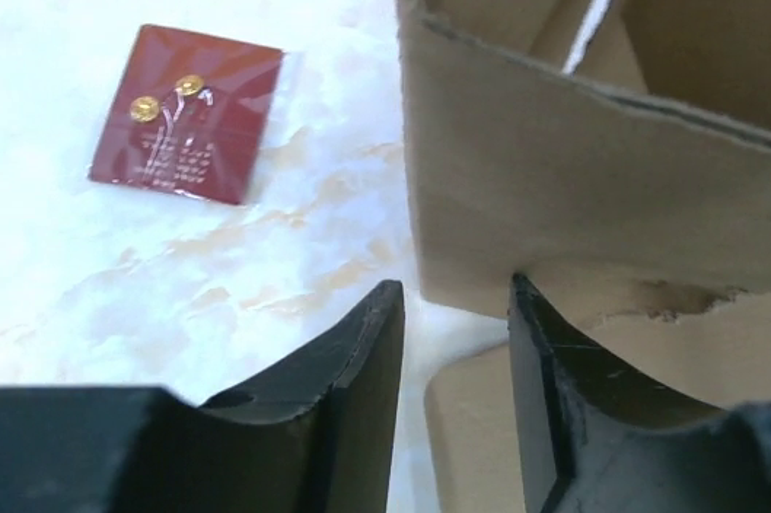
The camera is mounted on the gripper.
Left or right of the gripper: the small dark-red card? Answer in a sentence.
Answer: I'd say left.
